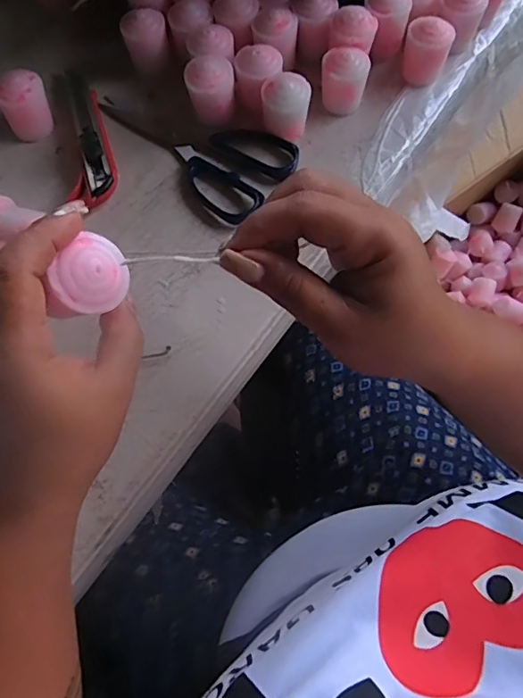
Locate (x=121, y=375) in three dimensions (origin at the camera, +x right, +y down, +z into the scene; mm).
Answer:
(-66, 12, 238)

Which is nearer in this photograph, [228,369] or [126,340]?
[126,340]

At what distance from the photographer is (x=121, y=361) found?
0.789ft

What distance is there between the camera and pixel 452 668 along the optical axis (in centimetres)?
18.5

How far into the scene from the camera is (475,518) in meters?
0.221

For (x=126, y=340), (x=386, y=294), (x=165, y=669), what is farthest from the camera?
(x=165, y=669)

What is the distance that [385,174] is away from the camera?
0.413 metres

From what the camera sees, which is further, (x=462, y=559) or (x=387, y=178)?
(x=387, y=178)

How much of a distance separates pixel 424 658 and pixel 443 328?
13.4cm

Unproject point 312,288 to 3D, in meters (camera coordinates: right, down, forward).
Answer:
(0.022, -0.026, 0.219)

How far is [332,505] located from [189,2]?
0.446 meters

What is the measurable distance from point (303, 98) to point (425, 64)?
11.5 centimetres

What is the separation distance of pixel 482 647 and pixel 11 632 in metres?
0.197

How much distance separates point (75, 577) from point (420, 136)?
42.7 cm

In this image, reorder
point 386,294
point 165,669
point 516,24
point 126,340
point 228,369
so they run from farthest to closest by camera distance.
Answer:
point 516,24 → point 165,669 → point 228,369 → point 126,340 → point 386,294

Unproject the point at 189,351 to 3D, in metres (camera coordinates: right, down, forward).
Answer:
(-0.051, 0.002, 0.359)

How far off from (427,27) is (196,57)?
0.186m

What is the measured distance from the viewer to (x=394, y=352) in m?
0.227

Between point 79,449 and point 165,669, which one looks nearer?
point 79,449

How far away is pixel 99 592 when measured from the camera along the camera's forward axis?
1.469ft

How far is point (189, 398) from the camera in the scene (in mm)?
350

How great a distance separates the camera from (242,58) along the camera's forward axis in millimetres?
399

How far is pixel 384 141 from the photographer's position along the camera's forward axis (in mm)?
421
